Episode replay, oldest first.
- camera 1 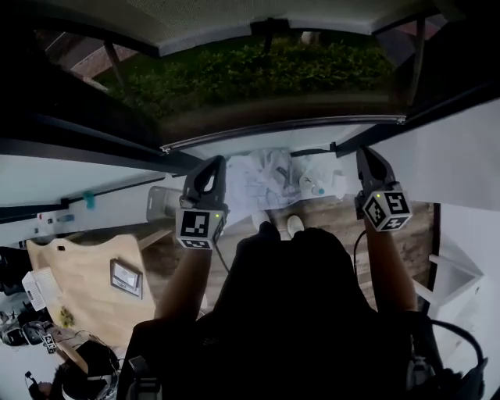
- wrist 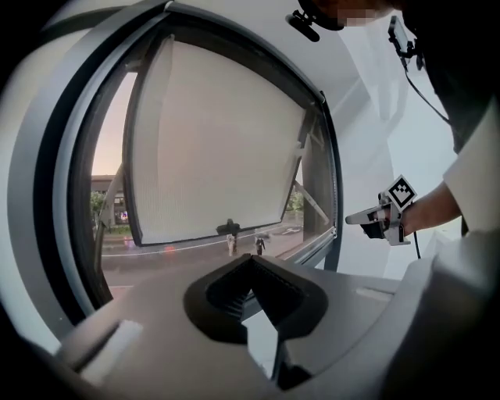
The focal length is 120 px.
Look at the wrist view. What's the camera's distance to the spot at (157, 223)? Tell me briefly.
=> 38.1 cm from the camera.
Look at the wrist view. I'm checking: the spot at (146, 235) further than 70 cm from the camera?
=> no
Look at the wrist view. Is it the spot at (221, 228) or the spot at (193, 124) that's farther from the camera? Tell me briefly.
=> The spot at (221, 228) is more distant.
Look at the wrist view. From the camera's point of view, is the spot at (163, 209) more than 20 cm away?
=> yes
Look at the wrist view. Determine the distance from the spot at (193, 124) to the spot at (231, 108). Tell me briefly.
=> About 16.3 cm, straight-line.
